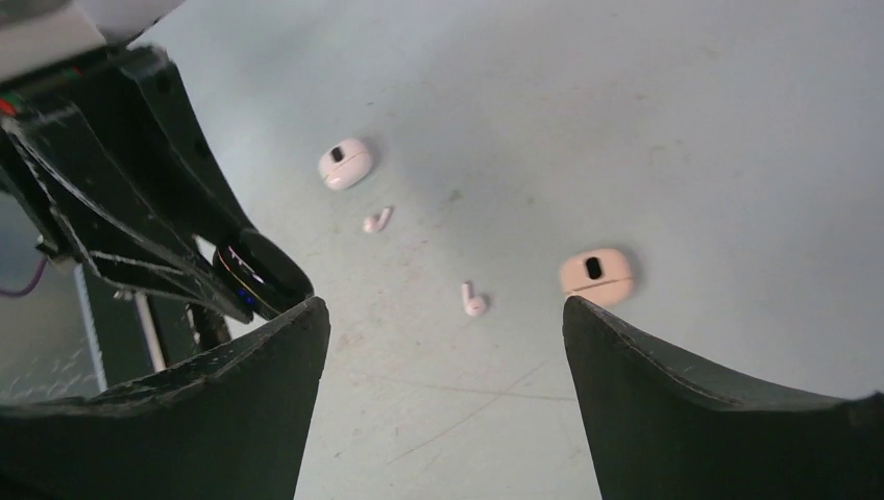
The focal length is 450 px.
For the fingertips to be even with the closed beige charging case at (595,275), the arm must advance 12.4 cm.
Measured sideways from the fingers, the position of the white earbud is 6.6 cm to the left.
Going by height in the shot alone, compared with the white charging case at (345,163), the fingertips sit lower.
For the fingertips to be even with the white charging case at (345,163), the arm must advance 26.6 cm.
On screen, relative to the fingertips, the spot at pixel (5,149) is higher.
